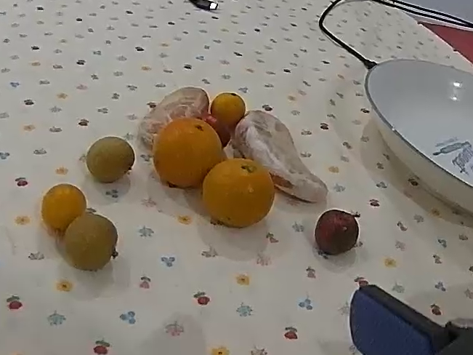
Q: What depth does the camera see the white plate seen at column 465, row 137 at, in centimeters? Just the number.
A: 41.8
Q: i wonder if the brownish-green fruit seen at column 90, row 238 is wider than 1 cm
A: Yep.
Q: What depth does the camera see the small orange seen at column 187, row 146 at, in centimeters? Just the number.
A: 30.6
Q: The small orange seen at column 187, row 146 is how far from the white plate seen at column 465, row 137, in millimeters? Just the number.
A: 267
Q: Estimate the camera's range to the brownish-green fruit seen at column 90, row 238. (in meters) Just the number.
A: 0.250
